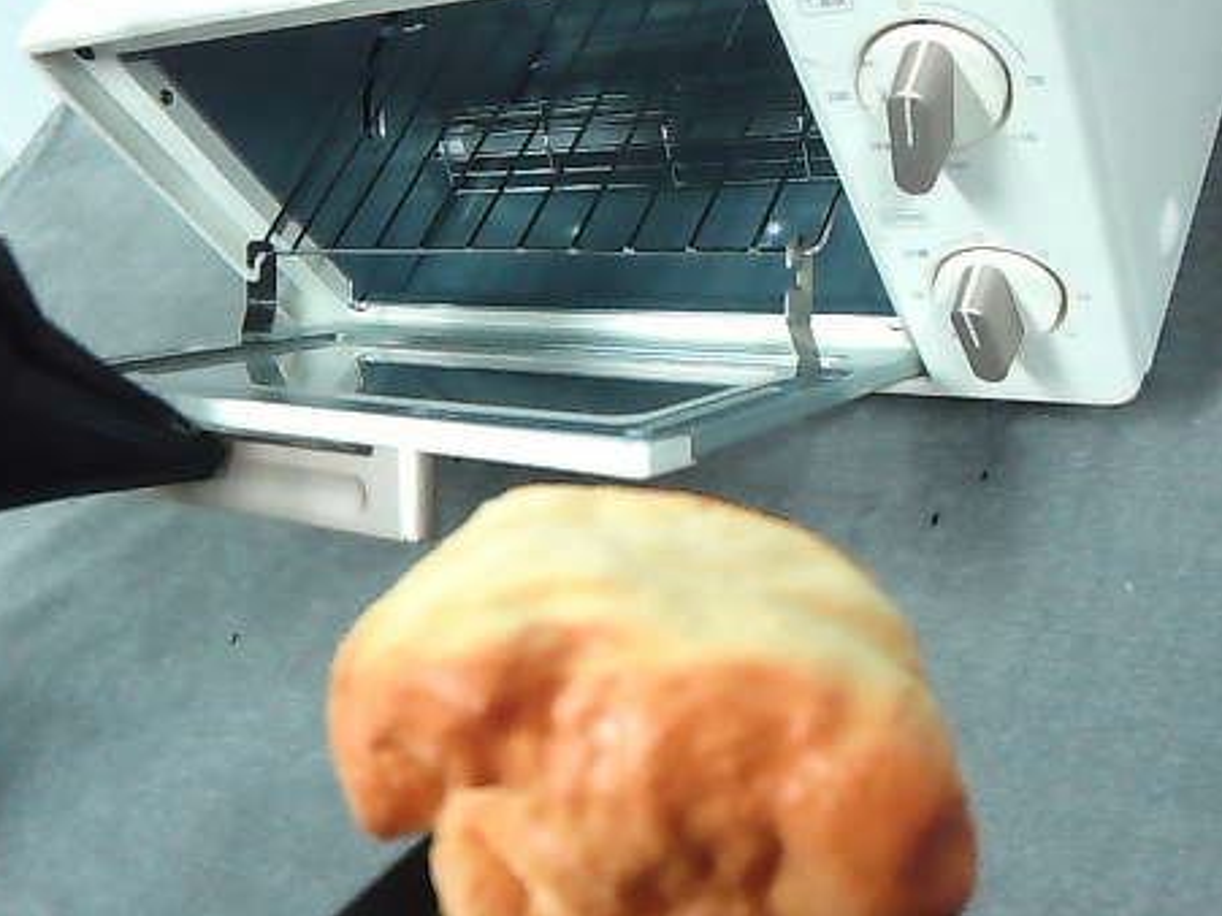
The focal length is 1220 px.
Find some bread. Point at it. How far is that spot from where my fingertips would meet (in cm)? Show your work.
Where the fingertips would meet: pixel (646, 818), depth ≈ 12.3 cm
Bread: pixel (657, 773), depth ≈ 7.7 cm
Ahead = object depth − fingertip depth = 7.7 − 12.3 = -4.6 cm
Right of the fingertips ≈ 0.0 cm
Down from the fingertips ≈ -1.4 cm
Total distance = √(ahead² + right² + down²) = √((-4.6)² + 0.0² + (-1.4)²) = 4.8 cm
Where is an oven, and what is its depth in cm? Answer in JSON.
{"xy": [1022, 42], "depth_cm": 26.7}
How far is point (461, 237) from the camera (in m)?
0.564
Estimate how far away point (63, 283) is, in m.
0.768
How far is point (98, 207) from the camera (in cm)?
80.5
